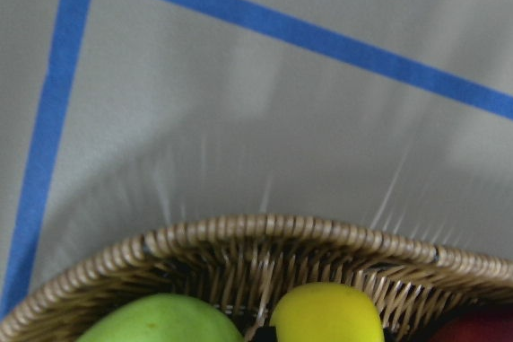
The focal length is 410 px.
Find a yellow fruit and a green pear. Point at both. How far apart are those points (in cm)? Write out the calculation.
Yellow fruit: pixel (319, 311), depth ~ 15.2 cm
Green pear: pixel (158, 317), depth ~ 14.6 cm
Gap across the image ~ 5.8 cm
Depth gap = 15.2 - 14.6 = 0.6 cm
Total distance = sqrt(gap across the image**2 + depth gap**2) = sqrt(5.8**2 + 0.6**2) = 5.8 cm
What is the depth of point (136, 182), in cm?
17.0
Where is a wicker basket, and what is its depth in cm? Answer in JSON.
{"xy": [238, 263], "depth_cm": 17.9}
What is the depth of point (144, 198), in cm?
17.3
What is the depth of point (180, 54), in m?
0.158
